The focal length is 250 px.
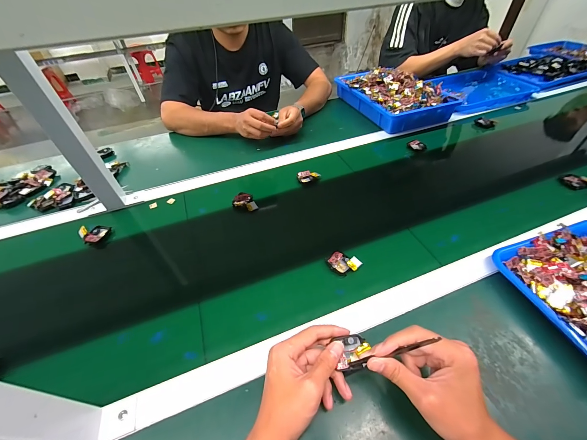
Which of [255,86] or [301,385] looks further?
[255,86]

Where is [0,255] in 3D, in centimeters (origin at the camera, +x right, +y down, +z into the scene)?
(-63.7, 7.8, 55.0)

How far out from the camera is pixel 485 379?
32.1 centimetres

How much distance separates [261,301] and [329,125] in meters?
0.60

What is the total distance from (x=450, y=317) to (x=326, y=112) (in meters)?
0.72

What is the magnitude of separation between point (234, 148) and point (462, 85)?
3.187 feet

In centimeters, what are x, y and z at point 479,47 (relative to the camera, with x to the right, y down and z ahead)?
(63.7, -59.3, 86.8)

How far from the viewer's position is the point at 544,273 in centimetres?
37.9

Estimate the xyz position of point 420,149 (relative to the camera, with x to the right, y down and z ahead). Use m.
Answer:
(0.335, -0.185, 0.668)

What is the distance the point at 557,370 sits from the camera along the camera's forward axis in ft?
1.08

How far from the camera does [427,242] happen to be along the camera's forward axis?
18.83 inches

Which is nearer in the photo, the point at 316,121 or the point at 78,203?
the point at 78,203

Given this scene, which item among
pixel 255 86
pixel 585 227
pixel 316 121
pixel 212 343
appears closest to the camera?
pixel 212 343

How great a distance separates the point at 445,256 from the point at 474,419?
0.27 meters

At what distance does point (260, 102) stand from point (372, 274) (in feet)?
2.68

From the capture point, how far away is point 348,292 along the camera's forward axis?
0.41m

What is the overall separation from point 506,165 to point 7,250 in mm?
2265

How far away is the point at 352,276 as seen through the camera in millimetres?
433

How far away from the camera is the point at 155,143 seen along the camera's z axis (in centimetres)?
77.3

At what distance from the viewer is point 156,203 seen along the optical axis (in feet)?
1.90

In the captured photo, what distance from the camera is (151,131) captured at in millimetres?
2253

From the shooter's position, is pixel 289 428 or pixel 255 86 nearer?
pixel 289 428

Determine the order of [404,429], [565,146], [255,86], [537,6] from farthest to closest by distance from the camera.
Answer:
[537,6] > [565,146] > [255,86] > [404,429]
